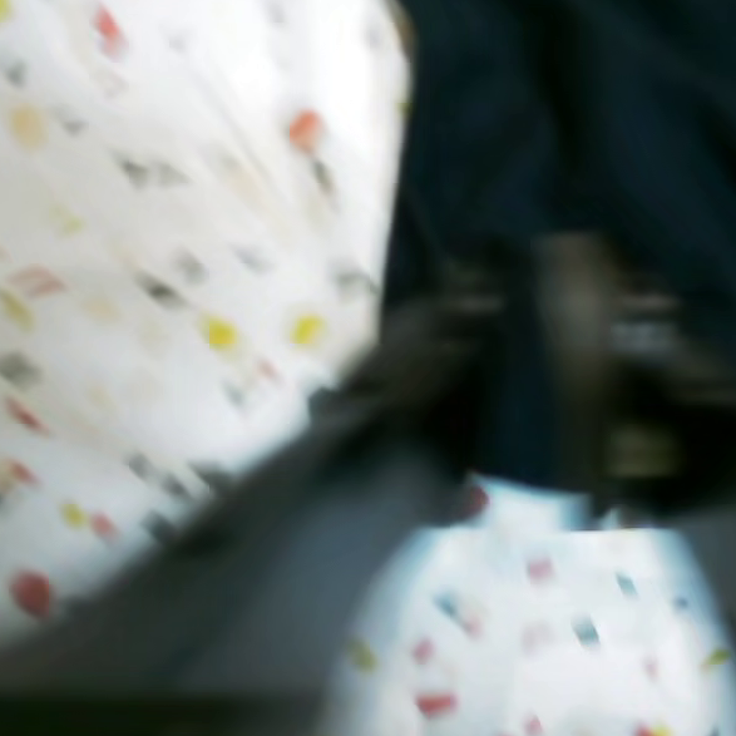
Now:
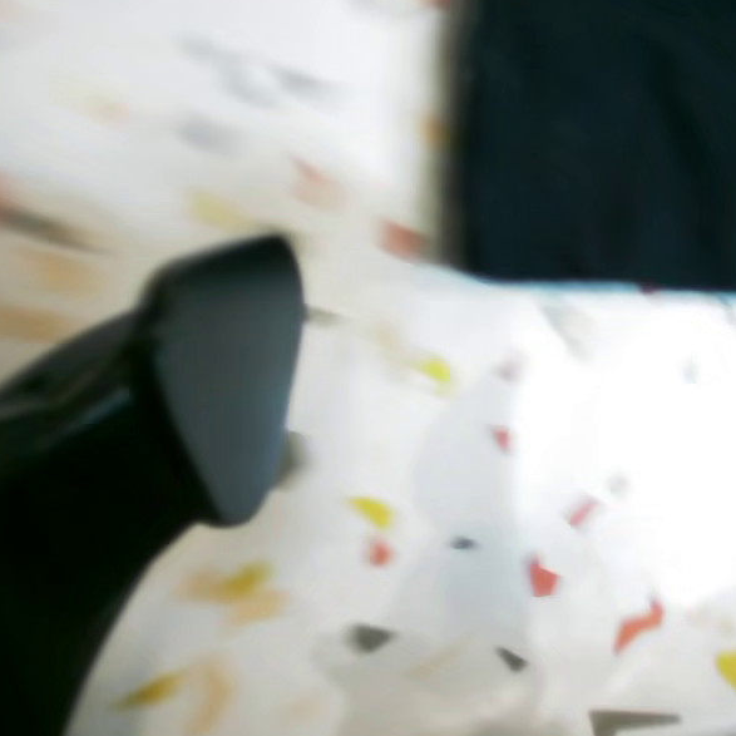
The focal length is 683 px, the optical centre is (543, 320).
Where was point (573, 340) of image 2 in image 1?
[463, 639]
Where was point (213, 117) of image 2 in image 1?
[163, 517]
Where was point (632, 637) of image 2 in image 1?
out of view
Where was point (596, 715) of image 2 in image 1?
out of view
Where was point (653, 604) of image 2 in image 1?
out of view
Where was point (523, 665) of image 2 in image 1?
out of view
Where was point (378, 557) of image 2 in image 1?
out of view
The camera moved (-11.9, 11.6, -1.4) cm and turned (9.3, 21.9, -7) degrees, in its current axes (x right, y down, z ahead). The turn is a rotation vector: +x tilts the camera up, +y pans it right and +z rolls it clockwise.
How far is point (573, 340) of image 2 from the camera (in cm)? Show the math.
Same point in image 1: (463, 639)
Lens distortion: small
With the camera's turn undone = (463, 639) rotated by (-9.3, -21.9, 7) degrees = (85, 817)
Shift in x = 85 - 573 = -488 px
Pixels from centre = 85 - 543 = -458 px
Depth = (focal length * move right - pixels from centre * move ahead) / shift = (683 * (-11.9) - (-458) * (-1.4)) / (-488) = (-8127.7 - 641.2) / (-488) = -8768.9 / (-488) = 18.0 cm
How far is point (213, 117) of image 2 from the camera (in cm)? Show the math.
Same point in image 1: (163, 517)
Lens distortion: small
With the camera's turn undone = (163, 517) rotated by (-9.3, -21.9, 7) degrees = (-403, 664)
Shift in x = -403 - 213 = -616 px
Pixels from centre = -403 - 543 = -946 px
Depth = (focal length * move right - pixels from centre * move ahead) / shift = (683 * (-11.9) - (-946) * (-1.4)) / (-616) = (-8127.7 - 1324.4) / (-616) = -9452.1 / (-616) = 15.3 cm
